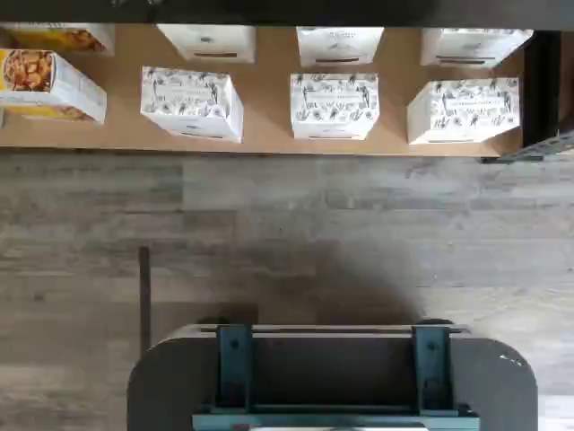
closer: the surface at 117,346 or the surface at 232,135	surface at 232,135
the surface at 454,167 depth (from camera) (cm)	100
straight-line distance the surface at 454,167 to the surface at 232,135 (cm)	41
the surface at 480,166 depth (from camera) (cm)	100
measured depth of the surface at 218,92 (cm)	75
